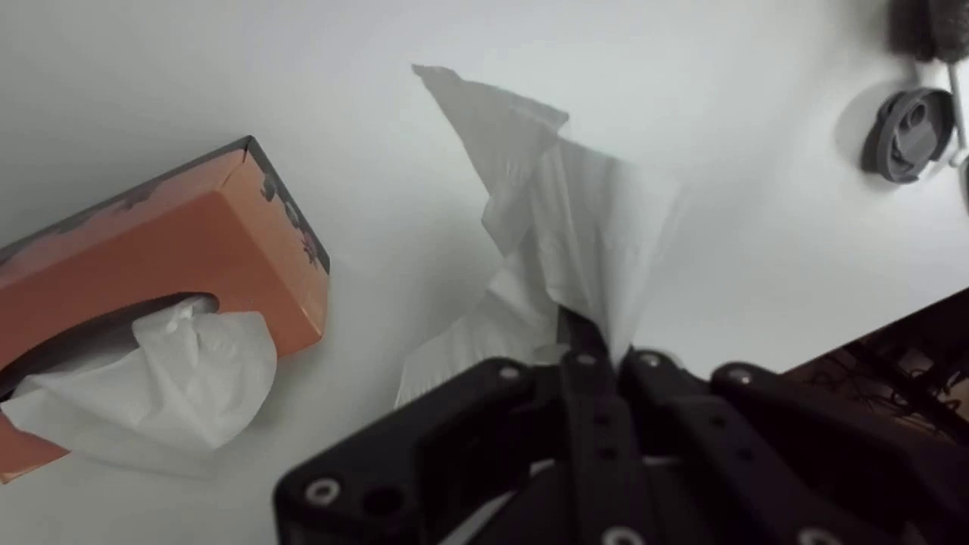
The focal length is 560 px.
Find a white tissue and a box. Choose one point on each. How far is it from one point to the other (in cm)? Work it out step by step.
White tissue: at (149, 400), depth: about 31.9 cm
Box: at (207, 232), depth: about 31.7 cm
Difference in the image plane: about 10.2 cm
Depth difference = 31.9 - 31.7 = 0.2 cm
Total distance = sqrt(difference in the image plane^2 + depth difference^2) = sqrt(10.2^2 + 0.2^2) = 10.2 cm
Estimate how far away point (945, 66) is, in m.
0.521
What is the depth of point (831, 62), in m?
0.498
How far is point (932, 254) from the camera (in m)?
0.638
